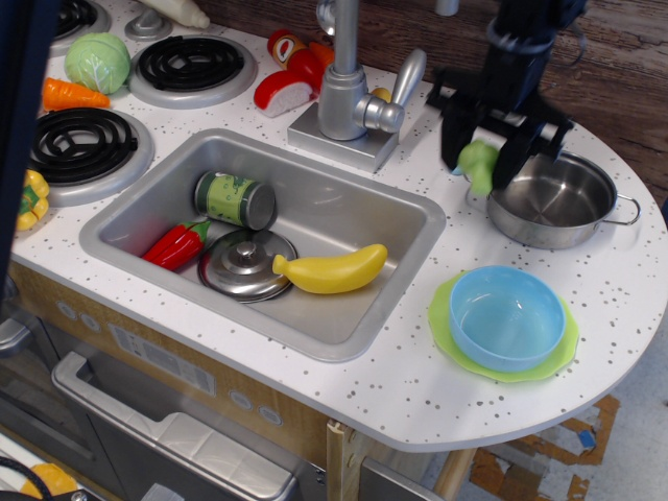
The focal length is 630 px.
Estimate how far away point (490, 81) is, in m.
0.412
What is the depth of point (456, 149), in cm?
46.5
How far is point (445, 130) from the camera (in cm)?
45.3
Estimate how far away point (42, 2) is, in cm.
13.4
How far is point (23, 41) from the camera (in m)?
0.134
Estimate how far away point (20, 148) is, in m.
0.146
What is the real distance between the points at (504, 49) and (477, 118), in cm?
6.5
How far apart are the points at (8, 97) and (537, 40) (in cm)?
32.3
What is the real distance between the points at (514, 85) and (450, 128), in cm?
5.9
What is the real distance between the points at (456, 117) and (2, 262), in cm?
34.2
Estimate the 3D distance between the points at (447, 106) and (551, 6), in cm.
9.6
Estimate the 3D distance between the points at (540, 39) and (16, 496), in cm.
36.4
